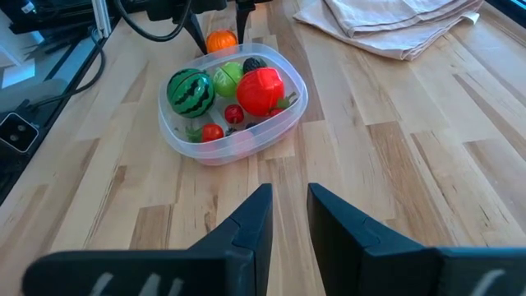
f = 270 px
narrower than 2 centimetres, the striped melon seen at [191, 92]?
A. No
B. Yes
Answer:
A.
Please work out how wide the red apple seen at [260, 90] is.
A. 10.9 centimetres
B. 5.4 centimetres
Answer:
B.
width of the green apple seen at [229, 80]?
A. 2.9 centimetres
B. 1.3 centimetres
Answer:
A.
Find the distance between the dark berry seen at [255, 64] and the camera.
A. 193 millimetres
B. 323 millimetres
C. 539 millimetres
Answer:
B.
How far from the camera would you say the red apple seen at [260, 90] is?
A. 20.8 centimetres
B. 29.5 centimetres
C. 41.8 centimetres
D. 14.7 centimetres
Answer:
B.
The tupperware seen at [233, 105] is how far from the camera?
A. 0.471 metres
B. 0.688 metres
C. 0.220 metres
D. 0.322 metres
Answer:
D.
